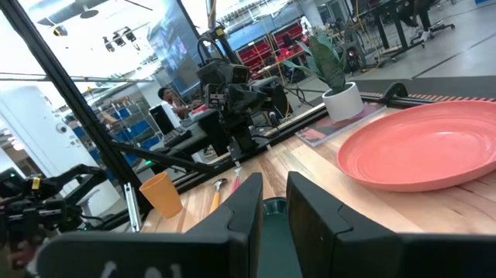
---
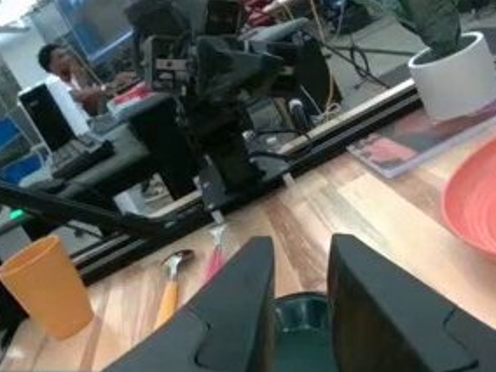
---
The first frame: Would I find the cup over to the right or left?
left
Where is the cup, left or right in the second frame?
left
